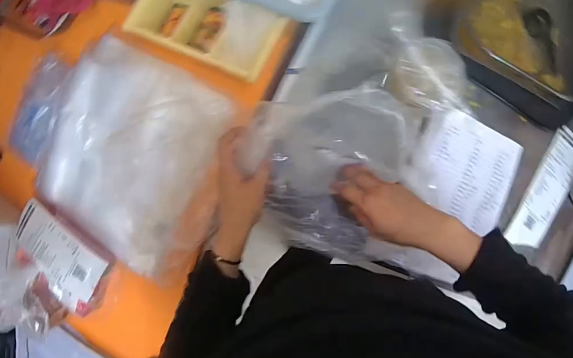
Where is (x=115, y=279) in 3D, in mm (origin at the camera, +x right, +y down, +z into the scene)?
(-290, 173, 534)

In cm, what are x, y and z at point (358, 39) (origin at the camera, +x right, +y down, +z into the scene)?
(10.8, -21.5, 51.3)

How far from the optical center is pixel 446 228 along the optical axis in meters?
0.343

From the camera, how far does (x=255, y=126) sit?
43.4 cm

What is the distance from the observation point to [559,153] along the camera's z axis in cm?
48.1

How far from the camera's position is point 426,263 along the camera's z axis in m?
0.499

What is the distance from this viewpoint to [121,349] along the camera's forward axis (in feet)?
1.681

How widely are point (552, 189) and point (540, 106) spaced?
0.474 ft

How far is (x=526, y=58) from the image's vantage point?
47.1 centimetres

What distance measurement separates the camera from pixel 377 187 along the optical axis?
389 mm

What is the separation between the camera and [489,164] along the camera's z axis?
0.482 metres

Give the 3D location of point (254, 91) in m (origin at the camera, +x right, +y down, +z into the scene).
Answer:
(-0.047, -0.123, 0.501)

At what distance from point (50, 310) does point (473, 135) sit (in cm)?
73.8

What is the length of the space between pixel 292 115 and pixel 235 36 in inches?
5.79

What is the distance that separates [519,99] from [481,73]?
0.082 metres

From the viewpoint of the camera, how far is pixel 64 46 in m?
0.512
